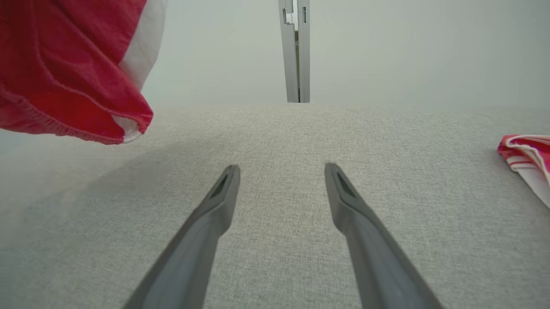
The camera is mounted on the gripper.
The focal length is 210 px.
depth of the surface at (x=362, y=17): 0.523 m
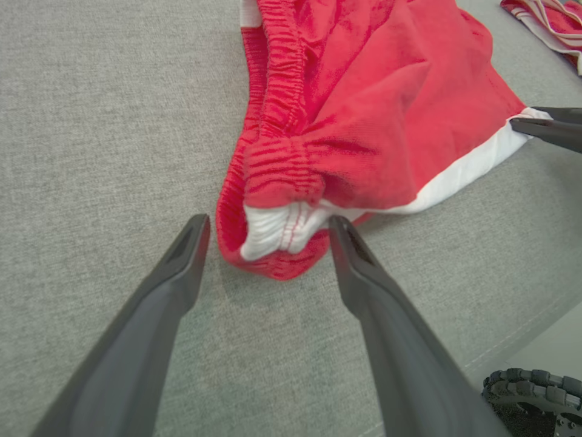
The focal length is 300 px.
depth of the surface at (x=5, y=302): 0.094 m
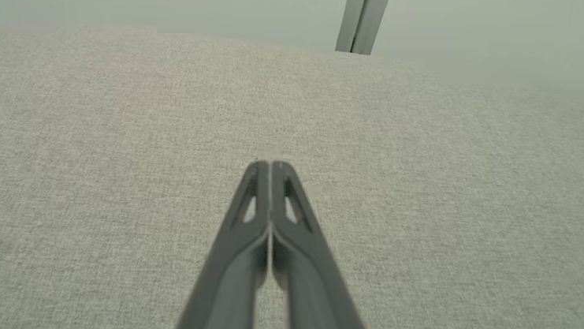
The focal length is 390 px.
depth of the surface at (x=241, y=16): 0.728 m
